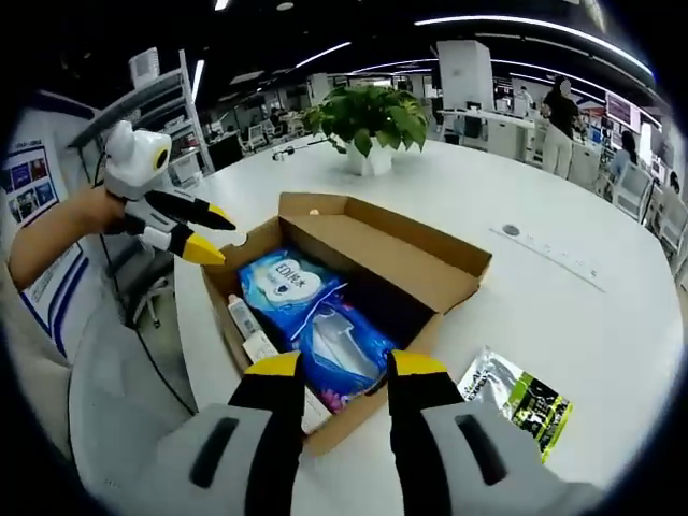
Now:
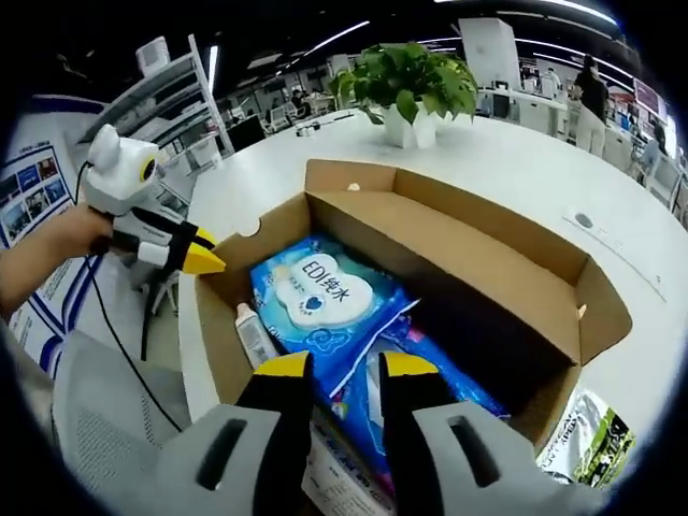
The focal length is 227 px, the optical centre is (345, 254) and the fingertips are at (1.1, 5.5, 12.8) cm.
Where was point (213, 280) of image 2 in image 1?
[212, 273]
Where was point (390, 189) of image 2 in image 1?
[342, 213]
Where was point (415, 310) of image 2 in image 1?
[345, 289]
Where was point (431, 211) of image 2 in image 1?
[371, 229]
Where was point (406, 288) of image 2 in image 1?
[341, 277]
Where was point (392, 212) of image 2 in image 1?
[337, 230]
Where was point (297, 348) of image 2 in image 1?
[271, 314]
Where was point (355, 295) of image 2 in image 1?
[309, 283]
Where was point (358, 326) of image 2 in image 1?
[310, 300]
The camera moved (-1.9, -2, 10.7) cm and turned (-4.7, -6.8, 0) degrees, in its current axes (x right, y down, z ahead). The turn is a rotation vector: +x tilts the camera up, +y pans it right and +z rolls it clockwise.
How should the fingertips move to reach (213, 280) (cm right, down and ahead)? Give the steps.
Same point in image 1: (212, 273)
Lens distortion: too large to triangulate
Depth by eye ≈ 21.7 cm
Right of the camera ≈ -14.4 cm
Down from the camera ≈ 2.9 cm
Offset = (right, down, depth) - fingertips = (-14.4, 2.9, 21.7) - (1.1, 5.5, 12.8) = (-15.5, -2.6, 8.9) cm
Is that point where the fingertips would close? no
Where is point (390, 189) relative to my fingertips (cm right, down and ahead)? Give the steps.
Same point in image 1: (342, 213)
Lens distortion: small
Corrected for the turn = (342, 213) rotated by (4.7, 6.8, 0) degrees = (369, 193)
Shift in x = 369 - 390 = -21 px
Pixels from centre = 369 - 345 = 24 px
Depth = (focal length · move right - pixels from centre · move ahead) / shift = (227 · (-1.9) - 24 · 10.7) / (-21) = (-431.3 - 256.8) / (-21) = -688.1 / (-21) = 32.8 cm
Right of the camera ≈ 6.9 cm
Down from the camera ≈ -9.7 cm
Offset = (right, down, depth) - fingertips = (6.9, -9.7, 32.8) - (1.1, 5.5, 12.8) = (5.8, -15.2, 20.0) cm
Is that point where the fingertips would close? no
